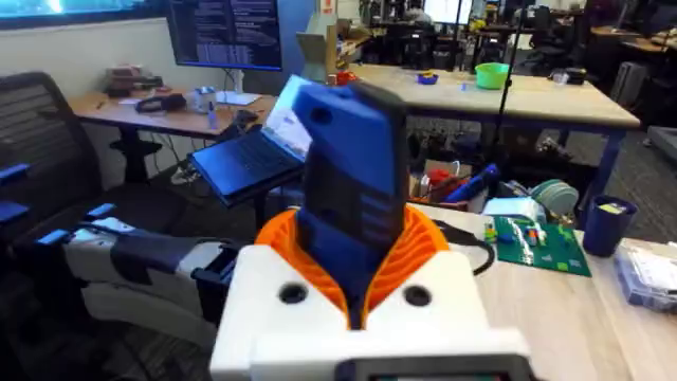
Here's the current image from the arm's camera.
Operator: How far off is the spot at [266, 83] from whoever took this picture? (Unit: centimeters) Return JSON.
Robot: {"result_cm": 236}
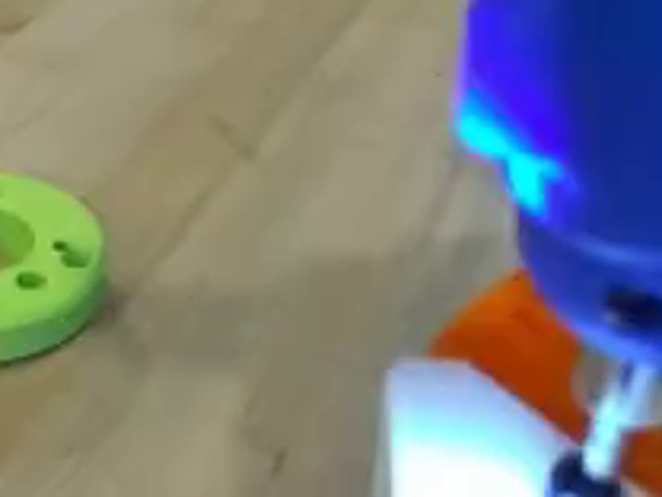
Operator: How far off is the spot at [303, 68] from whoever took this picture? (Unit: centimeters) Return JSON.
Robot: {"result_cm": 59}
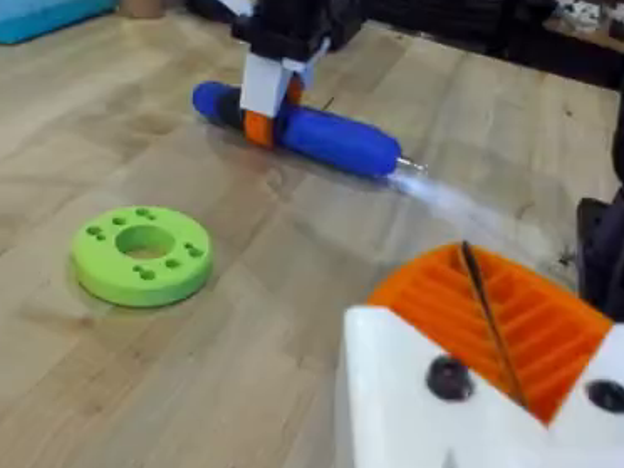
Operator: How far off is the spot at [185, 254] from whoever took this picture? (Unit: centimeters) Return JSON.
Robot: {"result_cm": 41}
